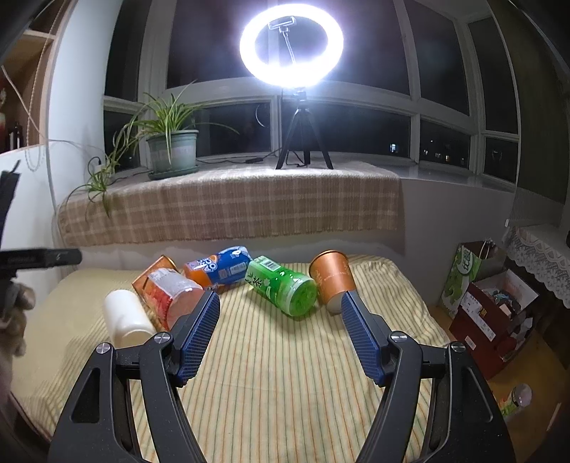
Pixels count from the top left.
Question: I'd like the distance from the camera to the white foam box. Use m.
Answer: I can't tell, because I don't see any white foam box.

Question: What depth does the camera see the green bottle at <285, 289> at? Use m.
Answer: The camera is 0.30 m from the green bottle at <285, 289>.

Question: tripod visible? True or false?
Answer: True.

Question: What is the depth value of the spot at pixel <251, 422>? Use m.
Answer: Somewhere near 0.17 m.

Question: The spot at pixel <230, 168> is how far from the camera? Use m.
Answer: The camera is 0.53 m from the spot at pixel <230, 168>.

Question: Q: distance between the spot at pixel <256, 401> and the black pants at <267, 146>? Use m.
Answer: The camera can't see the black pants from here.

